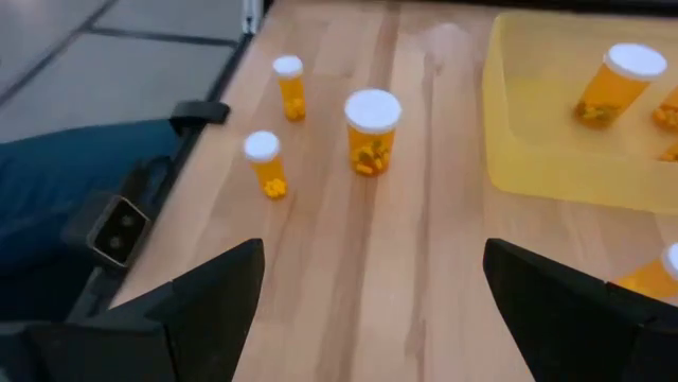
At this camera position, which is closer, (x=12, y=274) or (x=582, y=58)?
(x=582, y=58)

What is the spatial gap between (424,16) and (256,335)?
443mm

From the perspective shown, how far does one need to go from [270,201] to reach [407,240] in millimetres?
123

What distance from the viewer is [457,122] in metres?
0.35

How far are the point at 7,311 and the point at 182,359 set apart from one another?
70.9 centimetres

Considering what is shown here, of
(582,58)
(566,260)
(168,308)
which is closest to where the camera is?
(168,308)

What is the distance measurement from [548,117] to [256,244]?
0.36m

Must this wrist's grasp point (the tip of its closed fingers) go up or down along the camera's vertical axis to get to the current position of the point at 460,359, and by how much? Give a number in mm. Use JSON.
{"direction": "down", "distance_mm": 94}

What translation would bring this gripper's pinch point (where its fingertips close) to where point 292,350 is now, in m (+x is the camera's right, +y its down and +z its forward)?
(-0.043, 0.091, 0.127)

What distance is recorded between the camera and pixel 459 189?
0.31 metres

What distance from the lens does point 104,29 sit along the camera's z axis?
77.40 inches

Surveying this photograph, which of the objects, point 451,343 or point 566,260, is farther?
point 566,260

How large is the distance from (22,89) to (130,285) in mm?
2065

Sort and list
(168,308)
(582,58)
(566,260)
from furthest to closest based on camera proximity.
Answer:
(582,58)
(566,260)
(168,308)

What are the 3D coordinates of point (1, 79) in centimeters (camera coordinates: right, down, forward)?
(-170.6, -57.1, 171.5)

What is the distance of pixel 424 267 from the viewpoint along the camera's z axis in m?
0.27

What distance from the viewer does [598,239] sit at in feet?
0.91

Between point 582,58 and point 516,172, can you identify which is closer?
point 516,172

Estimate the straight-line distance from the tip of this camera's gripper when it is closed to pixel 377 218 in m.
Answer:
0.18

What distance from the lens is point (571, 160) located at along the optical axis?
253 millimetres

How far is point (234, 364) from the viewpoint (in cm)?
8.6

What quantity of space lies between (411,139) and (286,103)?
0.426ft

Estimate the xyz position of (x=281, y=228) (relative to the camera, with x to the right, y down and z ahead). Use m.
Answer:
(-0.050, 0.030, 0.289)

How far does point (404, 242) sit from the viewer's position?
28.0 cm

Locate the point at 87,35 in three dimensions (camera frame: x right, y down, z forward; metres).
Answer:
(-1.439, -0.892, 1.929)

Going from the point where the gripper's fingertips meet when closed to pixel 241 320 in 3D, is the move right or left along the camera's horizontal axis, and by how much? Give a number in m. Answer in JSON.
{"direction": "left", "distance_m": 0.036}

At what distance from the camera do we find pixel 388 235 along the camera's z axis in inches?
11.18
